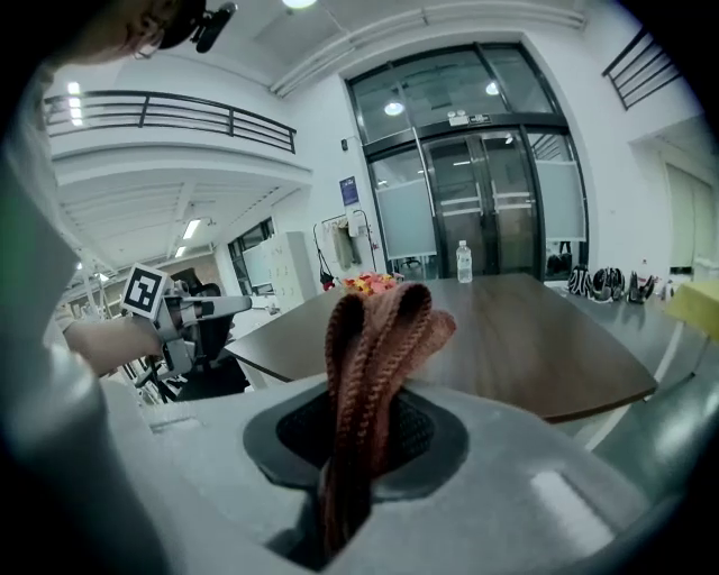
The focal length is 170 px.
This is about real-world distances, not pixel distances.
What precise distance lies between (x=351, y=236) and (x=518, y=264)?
2736mm

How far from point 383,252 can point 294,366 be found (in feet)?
9.12

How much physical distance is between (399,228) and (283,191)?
8.217 ft

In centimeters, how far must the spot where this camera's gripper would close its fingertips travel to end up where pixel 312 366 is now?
33.8

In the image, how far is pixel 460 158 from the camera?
1981 mm

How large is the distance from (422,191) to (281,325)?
2781 millimetres

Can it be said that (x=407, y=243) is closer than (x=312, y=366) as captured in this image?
No

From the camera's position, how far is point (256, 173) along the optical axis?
6.181ft

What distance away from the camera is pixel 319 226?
9.276 ft

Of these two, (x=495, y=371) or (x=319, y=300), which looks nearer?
(x=495, y=371)

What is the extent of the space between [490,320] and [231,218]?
5.53 meters

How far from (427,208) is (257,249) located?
4.55m

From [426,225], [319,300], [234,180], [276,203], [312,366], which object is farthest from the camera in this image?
[276,203]

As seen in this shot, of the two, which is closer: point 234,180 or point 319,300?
point 319,300

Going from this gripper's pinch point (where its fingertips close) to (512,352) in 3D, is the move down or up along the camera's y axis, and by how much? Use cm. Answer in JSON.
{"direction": "down", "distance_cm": 7.8}

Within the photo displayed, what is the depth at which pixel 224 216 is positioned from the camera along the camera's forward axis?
3.39 m

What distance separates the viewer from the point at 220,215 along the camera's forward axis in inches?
128.28

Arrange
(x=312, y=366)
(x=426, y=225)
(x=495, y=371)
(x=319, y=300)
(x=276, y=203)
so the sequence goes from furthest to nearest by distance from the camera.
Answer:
(x=276, y=203)
(x=426, y=225)
(x=319, y=300)
(x=312, y=366)
(x=495, y=371)

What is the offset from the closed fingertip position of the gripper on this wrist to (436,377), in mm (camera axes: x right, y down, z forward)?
(149, 113, 179)

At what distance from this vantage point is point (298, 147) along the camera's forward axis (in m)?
2.67

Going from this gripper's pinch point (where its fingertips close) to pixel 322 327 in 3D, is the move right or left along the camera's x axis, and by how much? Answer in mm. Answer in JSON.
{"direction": "left", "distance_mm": 136}

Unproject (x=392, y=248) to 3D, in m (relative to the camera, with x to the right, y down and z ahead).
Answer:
(0.564, -0.747, 2.981)

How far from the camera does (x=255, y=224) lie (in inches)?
158.59

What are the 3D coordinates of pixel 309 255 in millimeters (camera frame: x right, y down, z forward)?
(-1074, -720, 3400)

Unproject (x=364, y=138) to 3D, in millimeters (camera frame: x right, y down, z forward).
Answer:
(59, -2759, 2486)

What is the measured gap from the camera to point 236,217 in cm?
382.7

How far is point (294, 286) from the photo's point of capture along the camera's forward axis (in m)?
3.32
